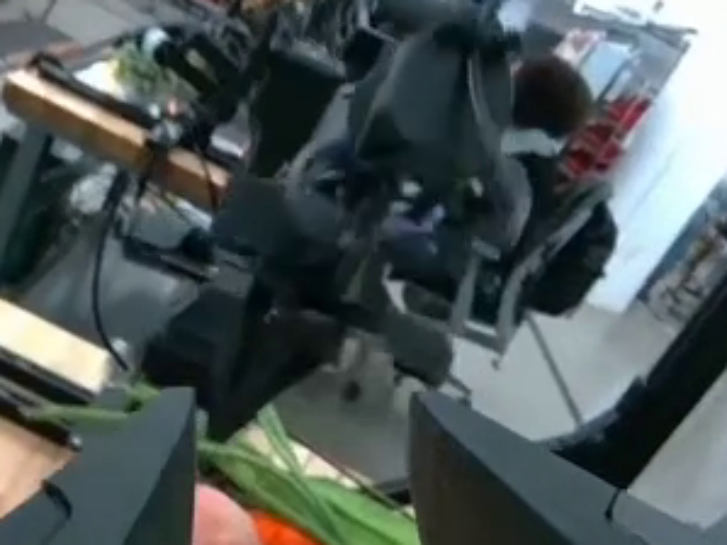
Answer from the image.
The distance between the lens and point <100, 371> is 80 centimeters.
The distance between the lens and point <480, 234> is 42 centimeters.
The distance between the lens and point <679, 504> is 309 centimeters.
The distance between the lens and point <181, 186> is 166 centimeters.
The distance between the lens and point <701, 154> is 520 centimeters.
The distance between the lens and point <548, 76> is 44 centimeters.
